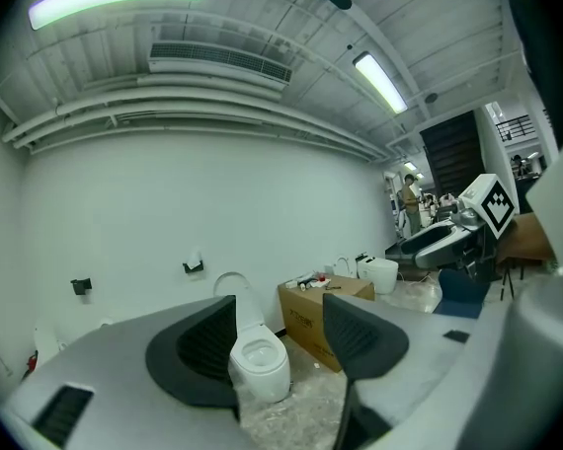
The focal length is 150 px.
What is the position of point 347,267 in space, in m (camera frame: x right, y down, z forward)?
(0.919, 0.604, 1.953)

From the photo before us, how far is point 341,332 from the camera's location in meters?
0.068

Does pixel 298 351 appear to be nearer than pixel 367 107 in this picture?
Yes

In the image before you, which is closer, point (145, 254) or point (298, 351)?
point (145, 254)

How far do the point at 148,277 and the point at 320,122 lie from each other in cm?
263.5

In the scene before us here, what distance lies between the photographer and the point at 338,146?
2.480 m

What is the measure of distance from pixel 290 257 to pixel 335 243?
850 millimetres

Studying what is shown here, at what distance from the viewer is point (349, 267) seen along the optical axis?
196.6 cm

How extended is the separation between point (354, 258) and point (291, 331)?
1.639 metres

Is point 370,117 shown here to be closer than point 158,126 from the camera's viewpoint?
No

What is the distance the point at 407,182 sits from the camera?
2772mm

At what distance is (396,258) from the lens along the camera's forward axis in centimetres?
279.2

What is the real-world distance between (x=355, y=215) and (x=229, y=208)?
222.1cm

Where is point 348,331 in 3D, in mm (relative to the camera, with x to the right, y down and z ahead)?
(34, 54, 62)

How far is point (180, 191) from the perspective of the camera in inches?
50.32

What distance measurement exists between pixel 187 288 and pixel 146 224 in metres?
0.701

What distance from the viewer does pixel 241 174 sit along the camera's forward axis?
5.330 ft

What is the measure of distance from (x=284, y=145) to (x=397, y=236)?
13.450 ft

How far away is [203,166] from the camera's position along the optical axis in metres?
1.420

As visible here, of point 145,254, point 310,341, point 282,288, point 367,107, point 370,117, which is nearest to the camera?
point 145,254

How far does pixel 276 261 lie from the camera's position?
5.577 feet

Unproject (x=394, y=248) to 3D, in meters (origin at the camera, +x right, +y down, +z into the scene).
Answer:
(2.870, 0.594, 3.246)

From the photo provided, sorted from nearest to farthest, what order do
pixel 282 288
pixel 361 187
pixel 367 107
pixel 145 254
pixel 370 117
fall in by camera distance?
1. pixel 145 254
2. pixel 282 288
3. pixel 367 107
4. pixel 370 117
5. pixel 361 187
